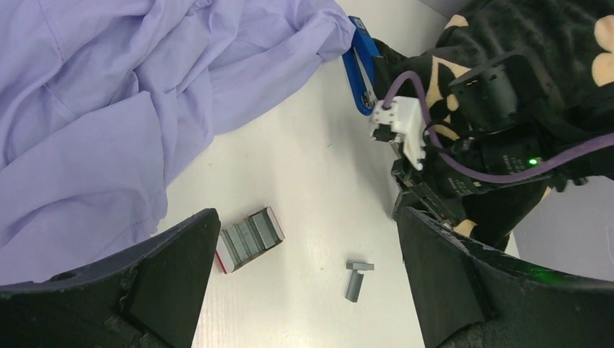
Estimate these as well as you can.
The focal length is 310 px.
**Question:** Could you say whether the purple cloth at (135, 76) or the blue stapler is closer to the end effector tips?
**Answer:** Pretty sure it's the purple cloth.

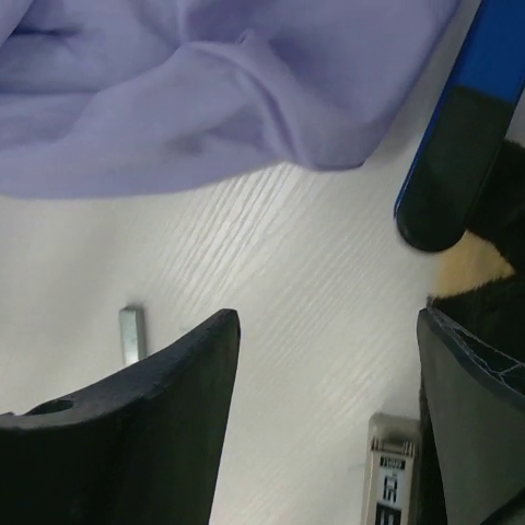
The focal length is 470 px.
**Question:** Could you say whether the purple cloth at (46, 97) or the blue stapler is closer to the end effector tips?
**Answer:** Pretty sure it's the blue stapler.

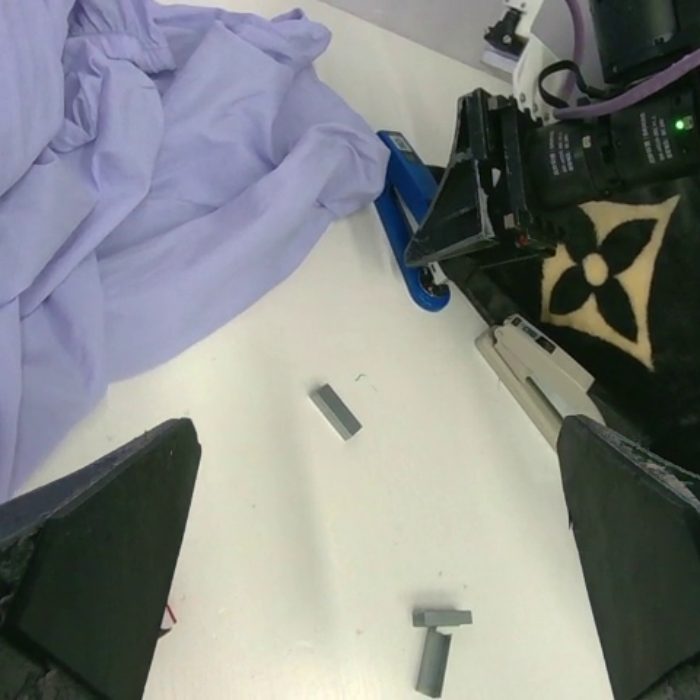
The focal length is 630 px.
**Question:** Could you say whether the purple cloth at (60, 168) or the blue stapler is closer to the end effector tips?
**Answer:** Pretty sure it's the purple cloth.

